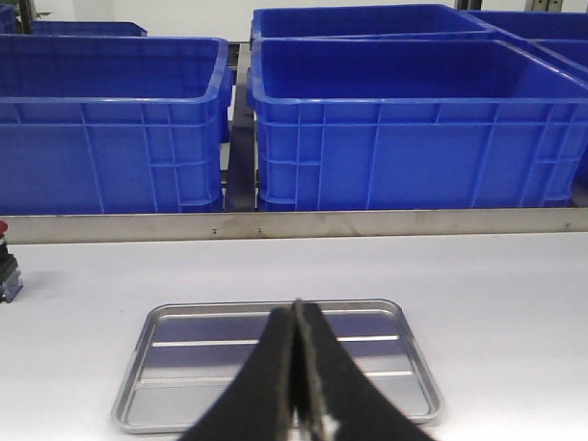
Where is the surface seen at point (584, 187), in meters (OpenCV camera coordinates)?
(0.405, -0.047, 0.674)

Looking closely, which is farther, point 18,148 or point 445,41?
point 445,41

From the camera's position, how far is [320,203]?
60.7 centimetres

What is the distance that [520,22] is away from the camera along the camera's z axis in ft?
3.559

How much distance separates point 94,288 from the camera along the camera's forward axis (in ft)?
1.625

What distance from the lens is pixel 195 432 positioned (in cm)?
6.7

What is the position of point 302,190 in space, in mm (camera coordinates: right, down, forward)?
(10, -38, 594)

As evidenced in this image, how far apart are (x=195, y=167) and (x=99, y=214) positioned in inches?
5.35

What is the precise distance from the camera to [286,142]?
55.6 cm

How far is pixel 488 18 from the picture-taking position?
42.55 inches

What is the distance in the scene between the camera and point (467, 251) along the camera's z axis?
57.9 cm

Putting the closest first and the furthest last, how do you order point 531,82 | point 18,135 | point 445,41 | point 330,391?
point 330,391 < point 18,135 < point 531,82 < point 445,41

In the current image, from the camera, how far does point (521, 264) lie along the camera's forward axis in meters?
0.554

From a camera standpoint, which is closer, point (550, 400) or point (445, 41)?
point (550, 400)

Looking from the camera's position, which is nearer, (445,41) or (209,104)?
(209,104)

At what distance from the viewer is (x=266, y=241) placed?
59.7 centimetres

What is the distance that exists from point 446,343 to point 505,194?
10.75 inches

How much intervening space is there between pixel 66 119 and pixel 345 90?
0.480m

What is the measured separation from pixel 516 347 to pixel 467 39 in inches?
22.35

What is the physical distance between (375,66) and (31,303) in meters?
0.630

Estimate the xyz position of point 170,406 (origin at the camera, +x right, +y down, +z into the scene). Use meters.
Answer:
(-0.091, 0.136, 0.351)

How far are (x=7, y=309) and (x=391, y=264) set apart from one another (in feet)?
1.315

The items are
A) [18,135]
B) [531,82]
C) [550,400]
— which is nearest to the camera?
[550,400]
